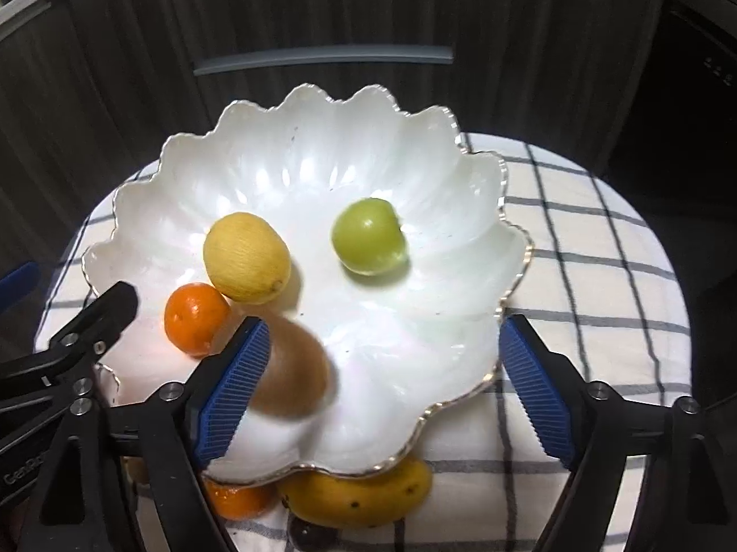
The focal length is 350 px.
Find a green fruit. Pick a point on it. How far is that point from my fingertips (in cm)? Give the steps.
Where the fingertips would meet: at (387, 320), depth ~ 12.9 cm
Green fruit: at (370, 237), depth ~ 21.0 cm
Ahead = object depth - fingertip depth = 21.0 - 12.9 = 8.1 cm
Right of the fingertips ~ -0.9 cm
Down from the fingertips ~ -2.9 cm
Straight-line distance = sqrt(ahead**2 + right**2 + down**2) = sqrt(8.1**2 + (-0.9)**2 + (-2.9)**2) = 8.7 cm
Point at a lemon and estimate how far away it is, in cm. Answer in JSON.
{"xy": [246, 258], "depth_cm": 18.7}
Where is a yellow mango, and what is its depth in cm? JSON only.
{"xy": [362, 495], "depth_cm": 12.2}
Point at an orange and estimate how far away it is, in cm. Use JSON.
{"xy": [195, 312], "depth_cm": 18.0}
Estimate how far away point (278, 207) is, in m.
0.287
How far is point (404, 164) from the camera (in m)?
0.272
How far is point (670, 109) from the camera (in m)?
0.455
